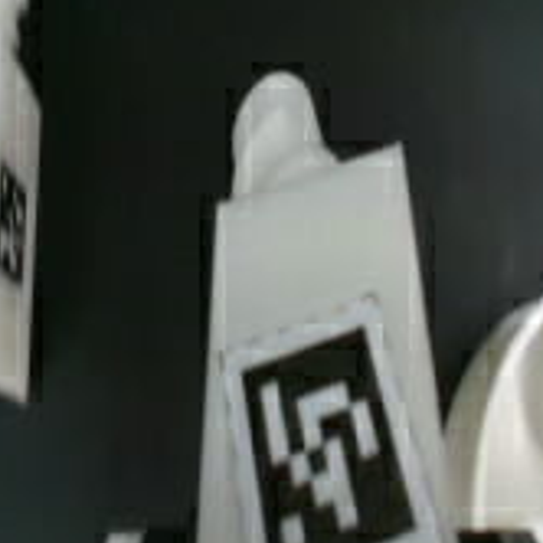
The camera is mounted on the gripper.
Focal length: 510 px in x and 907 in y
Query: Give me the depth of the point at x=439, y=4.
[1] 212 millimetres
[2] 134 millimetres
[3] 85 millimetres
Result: 1
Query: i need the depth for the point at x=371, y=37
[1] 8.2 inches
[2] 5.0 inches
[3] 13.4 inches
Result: 1
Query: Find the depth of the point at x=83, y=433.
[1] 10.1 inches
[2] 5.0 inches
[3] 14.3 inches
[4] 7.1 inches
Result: 4
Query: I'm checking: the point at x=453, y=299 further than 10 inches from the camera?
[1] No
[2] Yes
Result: 1
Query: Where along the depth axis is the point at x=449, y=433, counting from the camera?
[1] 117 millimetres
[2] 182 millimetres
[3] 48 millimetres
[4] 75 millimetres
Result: 2
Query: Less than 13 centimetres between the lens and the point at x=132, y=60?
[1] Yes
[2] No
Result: 2
